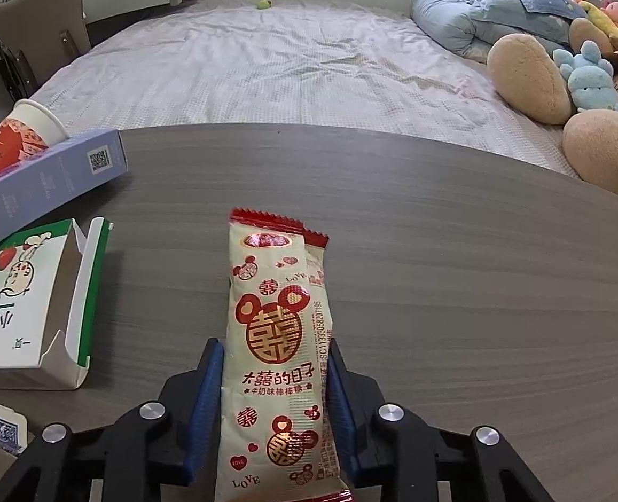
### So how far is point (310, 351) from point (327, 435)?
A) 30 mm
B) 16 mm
A)

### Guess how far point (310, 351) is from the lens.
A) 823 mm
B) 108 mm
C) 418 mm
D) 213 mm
B)

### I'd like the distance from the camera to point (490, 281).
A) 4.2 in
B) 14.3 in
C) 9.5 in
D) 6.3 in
D)

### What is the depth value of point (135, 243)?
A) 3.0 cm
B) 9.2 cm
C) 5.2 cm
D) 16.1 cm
D)

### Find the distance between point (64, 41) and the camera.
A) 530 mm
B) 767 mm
B)

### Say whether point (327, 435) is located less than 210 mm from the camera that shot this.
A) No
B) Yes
B)

